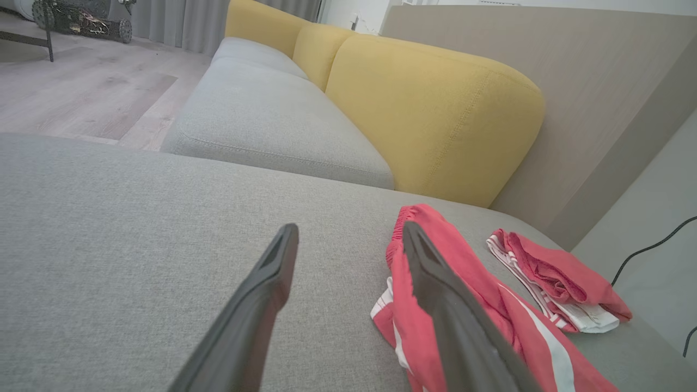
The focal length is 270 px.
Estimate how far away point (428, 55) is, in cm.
79.4
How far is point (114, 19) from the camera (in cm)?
228.1
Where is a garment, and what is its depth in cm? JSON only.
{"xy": [564, 372], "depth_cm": 23.1}
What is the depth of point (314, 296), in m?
0.24
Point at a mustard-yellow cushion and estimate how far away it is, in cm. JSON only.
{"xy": [444, 106], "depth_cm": 67.2}
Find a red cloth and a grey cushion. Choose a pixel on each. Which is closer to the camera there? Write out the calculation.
Red cloth: pixel (572, 283), depth ~ 32.9 cm
Grey cushion: pixel (139, 229), depth ~ 23.9 cm
Depths: 23.9 < 32.9
Closer to the camera: grey cushion
